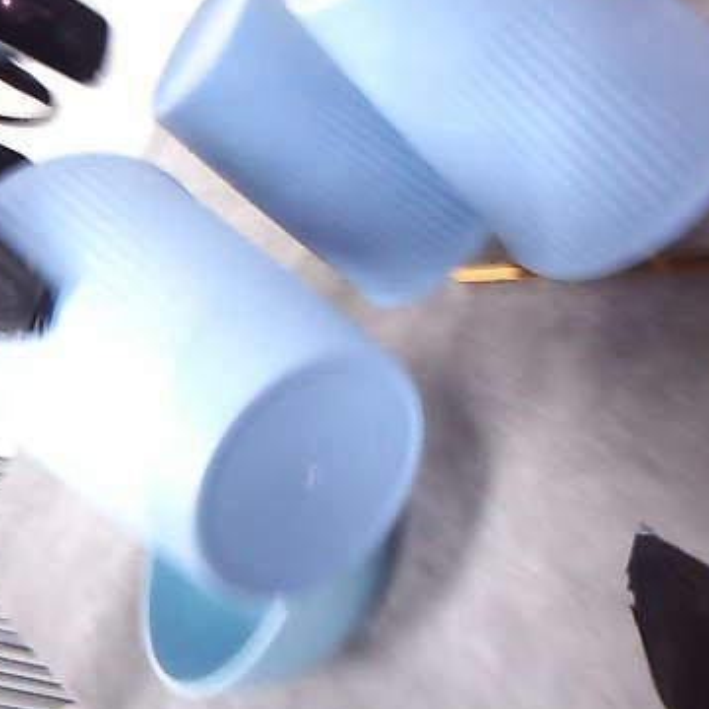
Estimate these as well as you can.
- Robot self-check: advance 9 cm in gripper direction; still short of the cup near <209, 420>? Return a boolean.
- False
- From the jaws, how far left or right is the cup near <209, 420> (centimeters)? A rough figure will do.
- 2 cm to the left, more or less.
